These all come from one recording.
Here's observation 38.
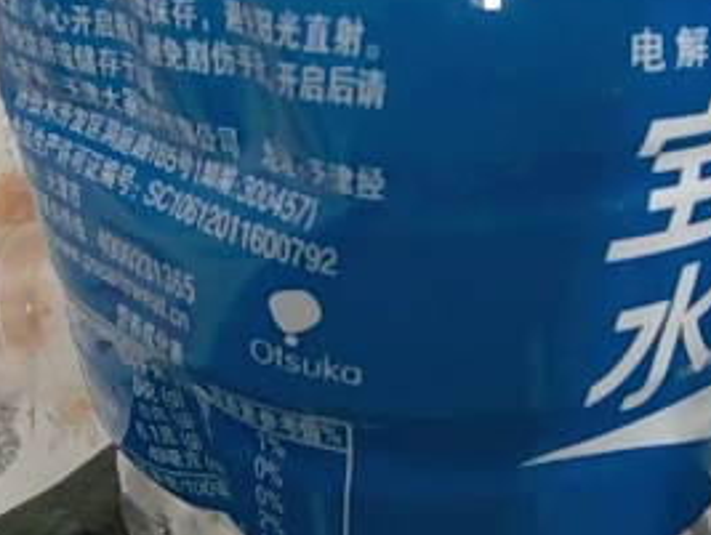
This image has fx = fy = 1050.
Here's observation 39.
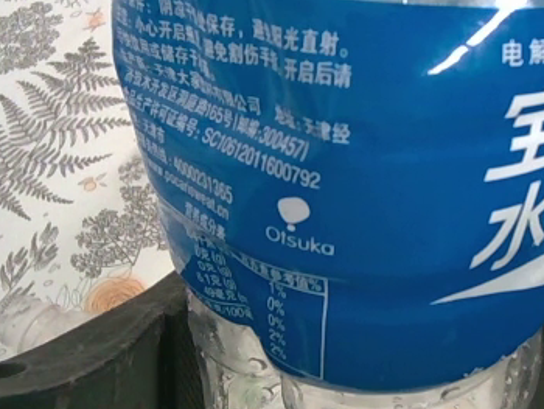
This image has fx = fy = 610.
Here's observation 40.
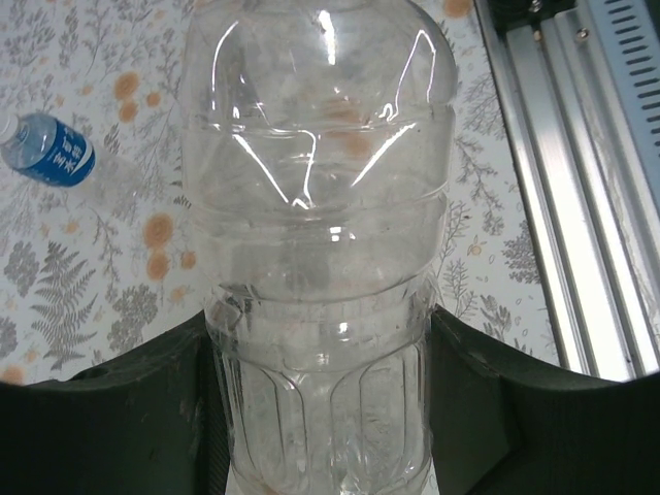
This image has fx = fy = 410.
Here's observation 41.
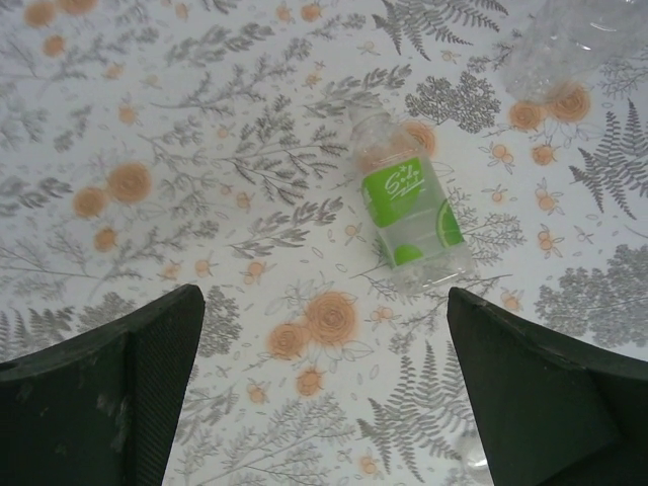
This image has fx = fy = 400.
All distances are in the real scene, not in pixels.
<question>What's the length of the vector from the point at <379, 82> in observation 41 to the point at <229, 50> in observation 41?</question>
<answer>About 0.147 m.</answer>
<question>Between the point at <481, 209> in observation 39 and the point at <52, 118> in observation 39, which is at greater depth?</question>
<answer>That would be the point at <52, 118> in observation 39.</answer>
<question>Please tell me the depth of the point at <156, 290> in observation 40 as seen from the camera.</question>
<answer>Depth: 0.434 m.</answer>
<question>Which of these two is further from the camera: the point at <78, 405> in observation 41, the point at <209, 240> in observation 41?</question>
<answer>That would be the point at <209, 240> in observation 41.</answer>
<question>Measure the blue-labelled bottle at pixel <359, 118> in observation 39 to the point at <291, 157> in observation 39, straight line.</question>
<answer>About 0.008 m.</answer>
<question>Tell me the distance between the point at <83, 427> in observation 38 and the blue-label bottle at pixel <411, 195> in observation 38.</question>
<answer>It comes to 0.363 m.</answer>
